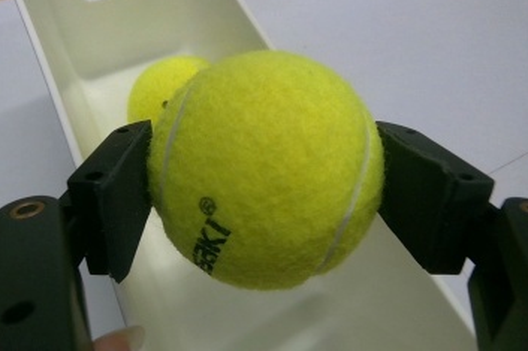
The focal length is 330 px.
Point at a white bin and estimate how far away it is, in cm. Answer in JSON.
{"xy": [329, 323], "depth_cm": 18.5}
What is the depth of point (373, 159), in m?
0.072
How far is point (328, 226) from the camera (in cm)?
6.6
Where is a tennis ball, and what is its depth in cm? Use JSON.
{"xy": [265, 160], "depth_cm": 6.1}
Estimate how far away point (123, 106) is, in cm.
23.8
